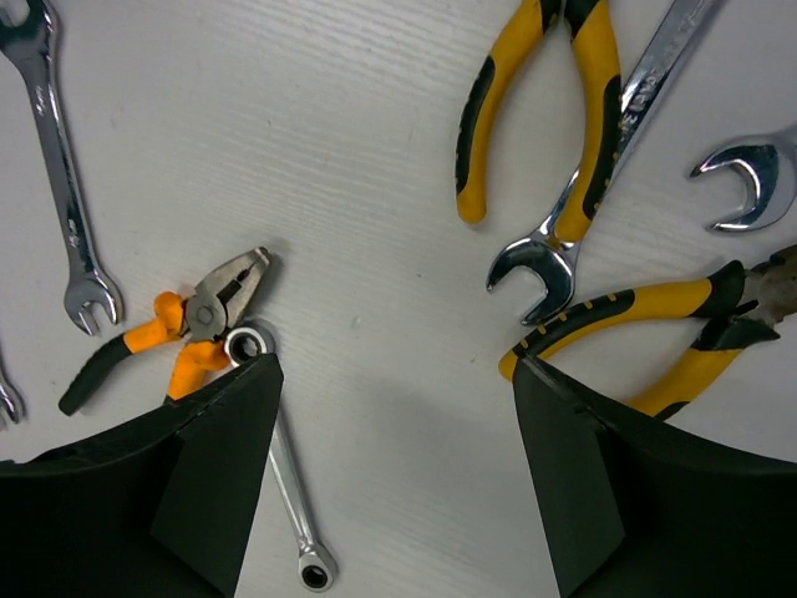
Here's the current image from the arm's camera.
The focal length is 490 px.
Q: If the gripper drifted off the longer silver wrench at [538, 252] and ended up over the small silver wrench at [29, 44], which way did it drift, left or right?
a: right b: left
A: b
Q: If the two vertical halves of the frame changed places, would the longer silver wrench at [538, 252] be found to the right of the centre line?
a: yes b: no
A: b
